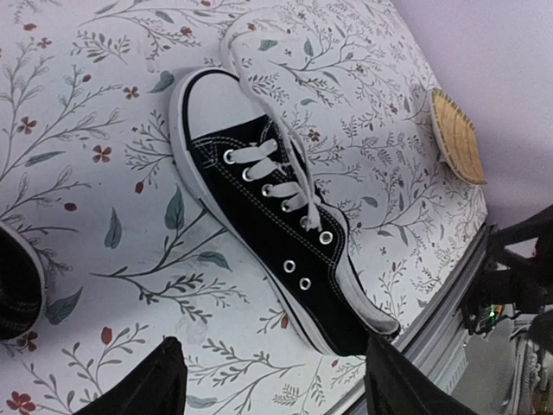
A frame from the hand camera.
On the horizontal axis of the image, the gripper is positioned relative to the black sneaker @ <240, 168> on the right.
With respect to the shoe @ <22, 271>, the black sneaker @ <240, 168> is positioned to the right in the frame.
Pushing the black sneaker @ <240, 168> to the shoe @ <22, 271> moves it, in depth from the camera, closer
The answer for where the shoe @ <22, 271> is vertically in the image relative to the black sneaker @ <240, 168> is down.
